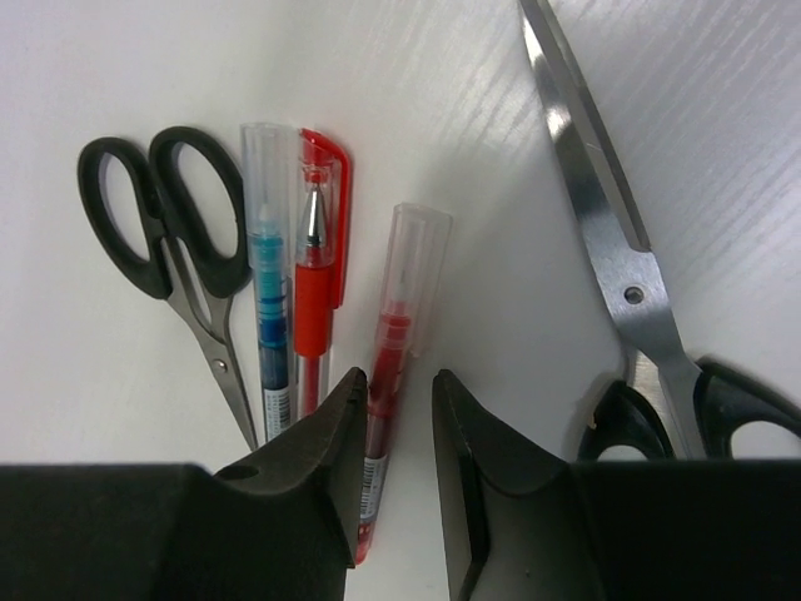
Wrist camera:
is the blue pen at (268,172) on the gripper's right side
Yes or no?
Answer:
No
Compute the lateral displacement of the red pen at (321,243) from the center of the fingertips.
Answer:
Left by 0.021 m
How far must you still advance to be level with the blue pen at (268,172)?
Answer:
0.034 m
How far must you still advance to be level with the red pen at (321,243)?
Answer:
0.020 m
